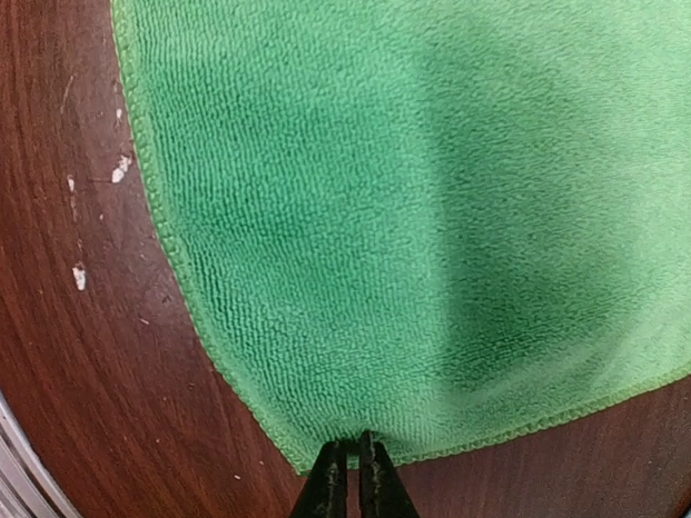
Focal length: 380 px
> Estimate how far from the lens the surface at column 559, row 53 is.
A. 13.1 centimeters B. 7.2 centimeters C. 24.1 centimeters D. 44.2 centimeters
B
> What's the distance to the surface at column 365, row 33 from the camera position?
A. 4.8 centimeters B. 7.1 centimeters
B
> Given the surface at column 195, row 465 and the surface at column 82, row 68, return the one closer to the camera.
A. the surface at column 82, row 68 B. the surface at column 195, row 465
A
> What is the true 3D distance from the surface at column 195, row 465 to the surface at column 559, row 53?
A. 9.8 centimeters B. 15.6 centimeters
B
